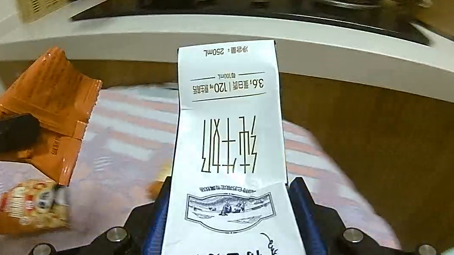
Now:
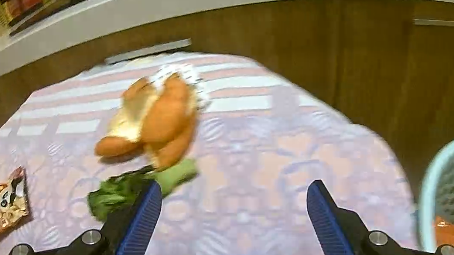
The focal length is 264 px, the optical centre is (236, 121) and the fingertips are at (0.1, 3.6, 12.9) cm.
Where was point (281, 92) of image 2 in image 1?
[326, 178]
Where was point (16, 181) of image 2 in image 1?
[59, 187]
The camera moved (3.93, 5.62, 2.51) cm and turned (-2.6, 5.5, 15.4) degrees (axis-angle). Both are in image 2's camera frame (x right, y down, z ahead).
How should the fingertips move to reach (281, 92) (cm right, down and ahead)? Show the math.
Same point in image 1: (326, 178)
Lens distortion: small
Without the rotation = (326, 178) rotated by (2.6, -5.5, -15.4) degrees = (308, 143)
Shift in y = 143 - 92 = 51 px
Pixels from centre = 143 - 121 = 22 px
Depth = (focal length * move down - pixels from centre * move ahead) / shift = (264 * 5.62 - 22 * 2.51) / 51 = (1483.68 - 55.22) / 51 = 1428.46 / 51 = 28.0 cm
Right of the camera = (x - centre x) * depth / focal length = (281 - 236) * 28.0 / 264 = 4.8 cm
Down from the camera = (y - centre y) * depth / focal length = (92 - 121) * 28.0 / 264 = -3.1 cm
From the fingertips = (right, down, depth) - fingertips = (4.8, -3.1, 28.0) - (0.1, 3.6, 12.9) = (4.7, -6.7, 15.1) cm
Would closing now pinch that exact spot? no
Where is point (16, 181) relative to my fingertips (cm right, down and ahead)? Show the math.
Same point in image 1: (59, 187)
Lens distortion: too large to triangulate
Depth ≈ 21.7 cm
Right of the camera ≈ -25.1 cm
Down from the camera ≈ 6.9 cm
From the fingertips = (right, down, depth) - fingertips = (-25.1, 6.9, 21.7) - (0.1, 3.6, 12.9) = (-25.2, 3.3, 8.8) cm
Would closing now pinch that exact spot? no
